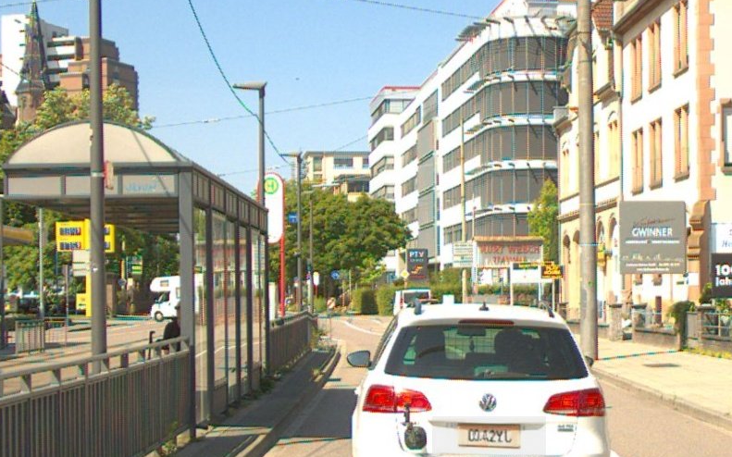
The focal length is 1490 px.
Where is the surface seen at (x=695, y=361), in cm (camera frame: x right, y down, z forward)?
(679, 261, 3035)

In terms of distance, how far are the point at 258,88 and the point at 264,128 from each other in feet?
2.66

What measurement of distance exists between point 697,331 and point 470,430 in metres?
26.7

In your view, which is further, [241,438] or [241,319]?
[241,319]

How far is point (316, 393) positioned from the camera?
2316 cm

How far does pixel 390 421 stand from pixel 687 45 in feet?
134

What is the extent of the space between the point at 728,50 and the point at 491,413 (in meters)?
40.8

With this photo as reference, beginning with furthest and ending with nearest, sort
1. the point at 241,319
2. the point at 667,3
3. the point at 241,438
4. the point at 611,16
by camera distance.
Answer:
the point at 611,16 > the point at 667,3 > the point at 241,319 > the point at 241,438

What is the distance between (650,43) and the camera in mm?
54569

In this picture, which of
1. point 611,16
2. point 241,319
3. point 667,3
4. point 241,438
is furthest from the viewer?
point 611,16

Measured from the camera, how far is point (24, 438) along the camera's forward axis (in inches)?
341

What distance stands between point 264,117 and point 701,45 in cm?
2590

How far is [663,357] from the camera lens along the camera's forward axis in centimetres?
3258

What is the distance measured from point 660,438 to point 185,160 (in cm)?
583

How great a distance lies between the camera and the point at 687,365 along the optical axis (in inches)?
1140

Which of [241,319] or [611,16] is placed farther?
[611,16]

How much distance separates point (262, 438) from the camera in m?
14.9

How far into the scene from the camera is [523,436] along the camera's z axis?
8.84m

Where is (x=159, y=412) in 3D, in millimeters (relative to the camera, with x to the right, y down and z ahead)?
(-1767, 1501, 12917)

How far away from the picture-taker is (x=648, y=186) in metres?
53.9

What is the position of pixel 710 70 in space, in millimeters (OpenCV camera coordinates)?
(11006, -4833, 47448)

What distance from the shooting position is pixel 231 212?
18018 mm
